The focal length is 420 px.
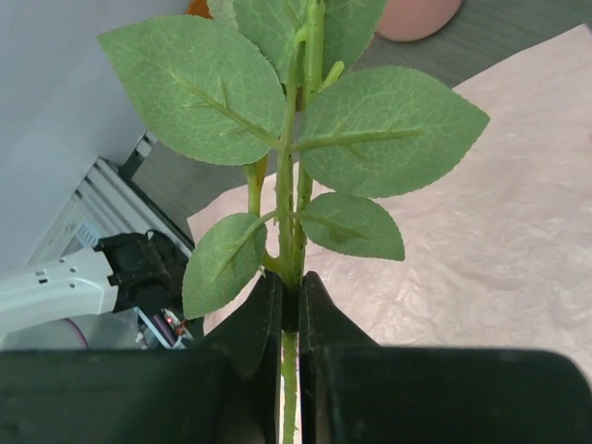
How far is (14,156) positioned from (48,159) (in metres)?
0.049

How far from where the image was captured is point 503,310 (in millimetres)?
422

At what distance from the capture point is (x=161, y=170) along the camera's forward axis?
2.217ft

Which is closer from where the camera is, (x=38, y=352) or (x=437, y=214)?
(x=38, y=352)

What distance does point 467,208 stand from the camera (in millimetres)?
461

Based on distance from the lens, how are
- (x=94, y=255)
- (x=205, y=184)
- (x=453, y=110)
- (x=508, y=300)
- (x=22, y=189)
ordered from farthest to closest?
(x=22, y=189) > (x=205, y=184) > (x=94, y=255) > (x=508, y=300) > (x=453, y=110)

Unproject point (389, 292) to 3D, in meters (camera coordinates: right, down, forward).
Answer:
(0.107, 0.081, 0.475)

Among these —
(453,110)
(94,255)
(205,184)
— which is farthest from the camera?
(205,184)

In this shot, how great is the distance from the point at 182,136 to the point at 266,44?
0.100 feet

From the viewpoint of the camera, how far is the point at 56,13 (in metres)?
0.569

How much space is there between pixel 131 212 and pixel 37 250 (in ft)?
0.766

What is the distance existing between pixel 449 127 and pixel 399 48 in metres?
0.491

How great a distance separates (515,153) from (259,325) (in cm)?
44.6

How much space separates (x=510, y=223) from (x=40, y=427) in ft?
1.565

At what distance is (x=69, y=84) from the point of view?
2.081 ft

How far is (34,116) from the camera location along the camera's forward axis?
62.7cm

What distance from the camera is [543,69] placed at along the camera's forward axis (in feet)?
1.500

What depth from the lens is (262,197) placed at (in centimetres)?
58.2

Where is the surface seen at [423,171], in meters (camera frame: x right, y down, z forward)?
(0.032, -0.013, 0.104)

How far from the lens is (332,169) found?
106mm

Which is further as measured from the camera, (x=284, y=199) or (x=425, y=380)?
(x=284, y=199)

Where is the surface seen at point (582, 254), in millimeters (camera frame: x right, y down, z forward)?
(281, 32, 404)

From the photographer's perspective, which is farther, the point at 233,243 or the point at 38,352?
the point at 233,243
